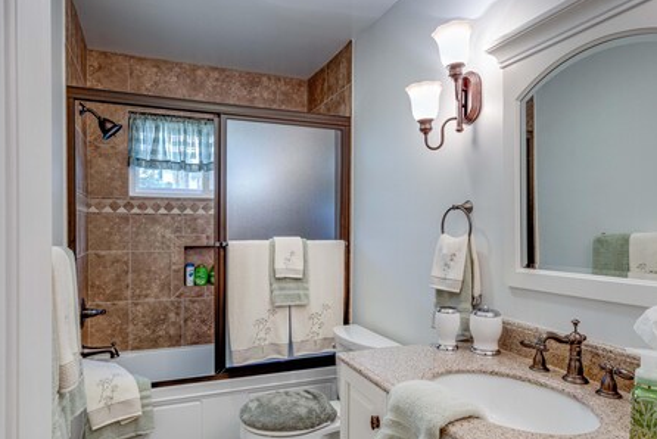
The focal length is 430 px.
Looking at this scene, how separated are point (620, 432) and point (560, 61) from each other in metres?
1.11

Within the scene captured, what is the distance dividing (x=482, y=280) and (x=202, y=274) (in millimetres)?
2273

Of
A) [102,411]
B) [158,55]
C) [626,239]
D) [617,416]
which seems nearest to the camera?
[617,416]

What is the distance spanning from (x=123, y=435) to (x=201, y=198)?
1.81m

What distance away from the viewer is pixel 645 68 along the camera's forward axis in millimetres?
1207

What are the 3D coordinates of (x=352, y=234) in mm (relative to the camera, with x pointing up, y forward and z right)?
(-103, 2747, 154)

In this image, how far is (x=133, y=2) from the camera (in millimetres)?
2394

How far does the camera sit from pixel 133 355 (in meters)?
2.90

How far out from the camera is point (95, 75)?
304 cm

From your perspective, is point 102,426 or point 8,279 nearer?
point 8,279

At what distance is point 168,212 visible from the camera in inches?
129

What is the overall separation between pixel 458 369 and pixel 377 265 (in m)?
1.11

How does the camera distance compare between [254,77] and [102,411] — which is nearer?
[102,411]

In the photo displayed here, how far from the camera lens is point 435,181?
6.50 feet

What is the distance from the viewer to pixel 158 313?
3171 mm

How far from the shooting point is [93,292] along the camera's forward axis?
9.84 ft

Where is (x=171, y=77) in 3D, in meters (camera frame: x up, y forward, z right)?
(1.07, 3.25, -1.18)

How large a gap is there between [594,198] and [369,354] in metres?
0.90

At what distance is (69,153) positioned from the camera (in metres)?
2.25

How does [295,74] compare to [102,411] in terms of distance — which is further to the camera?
[295,74]

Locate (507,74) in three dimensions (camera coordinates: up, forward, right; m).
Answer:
(0.53, 1.60, 0.66)

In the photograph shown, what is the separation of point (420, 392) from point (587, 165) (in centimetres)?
88

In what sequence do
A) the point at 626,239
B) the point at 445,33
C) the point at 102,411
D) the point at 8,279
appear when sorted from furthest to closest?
the point at 102,411, the point at 445,33, the point at 626,239, the point at 8,279
